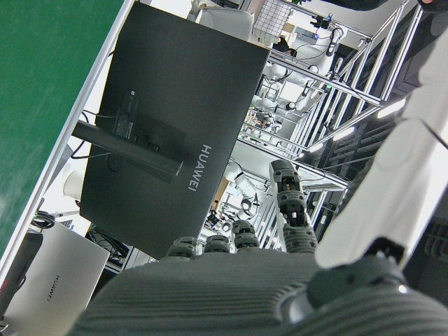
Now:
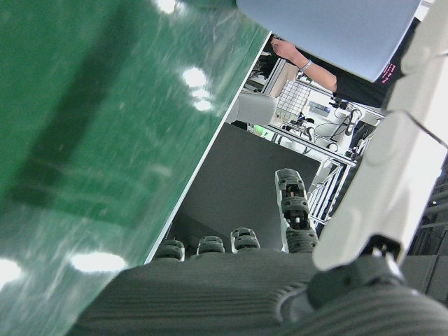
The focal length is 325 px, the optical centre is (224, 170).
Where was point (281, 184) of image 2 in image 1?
moved
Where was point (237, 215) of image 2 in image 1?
[193, 109]
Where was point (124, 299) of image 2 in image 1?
on the gripper
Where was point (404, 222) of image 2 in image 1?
on the gripper
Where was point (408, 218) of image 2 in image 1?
on the gripper
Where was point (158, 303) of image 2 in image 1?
on the gripper
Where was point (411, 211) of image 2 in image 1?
on the gripper
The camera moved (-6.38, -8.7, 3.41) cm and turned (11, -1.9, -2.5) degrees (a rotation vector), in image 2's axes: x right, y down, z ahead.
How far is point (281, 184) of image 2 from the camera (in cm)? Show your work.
Same point in image 1: it moved, so can't triangulate
Estimated depth ≈ 20.5 cm
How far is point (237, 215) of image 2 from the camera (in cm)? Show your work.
Same point in image 1: (193, 109)
Lens distortion: small
Without the rotation = (193, 109) rotated by (-11, 1.9, 2.5) degrees = (206, 171)
Disparity in y = 171 − 215 = -44 px
Pixels from centre = 171 − 170 = 1 px
Depth = (focal length × move down − pixels from centre × move ahead) ÷ disparity = (325 × (-8.7) − 1 × 3.41) ÷ (-44) = (-2827.5 − 3.41) ÷ (-44) = -2830.91 ÷ (-44) = 64.3 cm
